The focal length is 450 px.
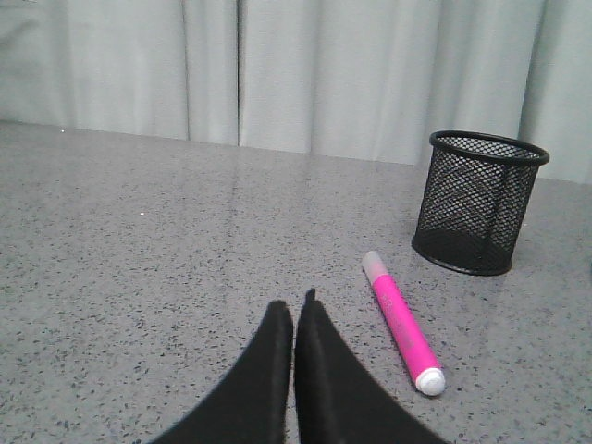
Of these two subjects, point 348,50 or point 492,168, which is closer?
point 492,168

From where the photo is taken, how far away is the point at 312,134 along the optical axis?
0.666 metres

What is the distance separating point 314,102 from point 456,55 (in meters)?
0.202

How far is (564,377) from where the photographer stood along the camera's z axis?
0.257 metres

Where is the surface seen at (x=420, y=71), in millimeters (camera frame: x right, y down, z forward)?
(164, -175, 608)

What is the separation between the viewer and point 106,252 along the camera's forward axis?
335mm

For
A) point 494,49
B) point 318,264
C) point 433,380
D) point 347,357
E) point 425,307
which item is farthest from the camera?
point 494,49

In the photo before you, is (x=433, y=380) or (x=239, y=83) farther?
(x=239, y=83)

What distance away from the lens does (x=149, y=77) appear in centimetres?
62.2

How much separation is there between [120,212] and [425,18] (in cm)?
43.8

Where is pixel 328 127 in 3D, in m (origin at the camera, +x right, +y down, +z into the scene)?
(0.048, -0.113, 0.672)

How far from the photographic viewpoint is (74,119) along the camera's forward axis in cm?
65.5

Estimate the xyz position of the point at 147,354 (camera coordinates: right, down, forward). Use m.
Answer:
(-0.078, 0.079, 0.239)

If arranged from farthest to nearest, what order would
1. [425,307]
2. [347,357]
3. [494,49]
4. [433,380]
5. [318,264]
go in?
[494,49] > [318,264] > [425,307] > [433,380] > [347,357]

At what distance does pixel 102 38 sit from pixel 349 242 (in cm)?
45.3

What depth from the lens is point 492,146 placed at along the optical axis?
1.277ft

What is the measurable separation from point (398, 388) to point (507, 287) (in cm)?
15.6

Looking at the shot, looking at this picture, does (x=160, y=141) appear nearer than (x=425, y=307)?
No

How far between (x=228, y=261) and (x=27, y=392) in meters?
0.156

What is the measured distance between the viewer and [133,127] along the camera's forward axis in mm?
652

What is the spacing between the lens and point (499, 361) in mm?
265

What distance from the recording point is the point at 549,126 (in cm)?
64.1

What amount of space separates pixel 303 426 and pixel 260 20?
571mm
